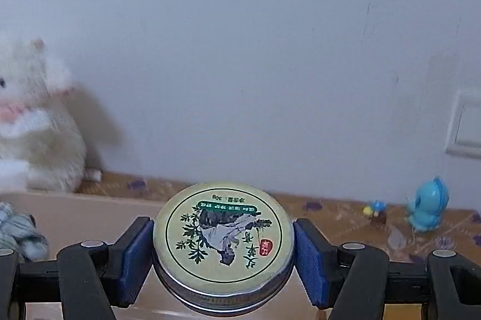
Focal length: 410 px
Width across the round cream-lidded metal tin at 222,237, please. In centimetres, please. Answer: 4.2 centimetres, roughly.
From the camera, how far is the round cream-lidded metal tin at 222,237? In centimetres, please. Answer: Around 12.3 centimetres.
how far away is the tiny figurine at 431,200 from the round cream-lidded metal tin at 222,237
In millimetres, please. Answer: Just about 448 millimetres.
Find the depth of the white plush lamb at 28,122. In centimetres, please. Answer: 47.8 centimetres.
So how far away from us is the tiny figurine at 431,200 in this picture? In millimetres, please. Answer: The depth is 481 millimetres.
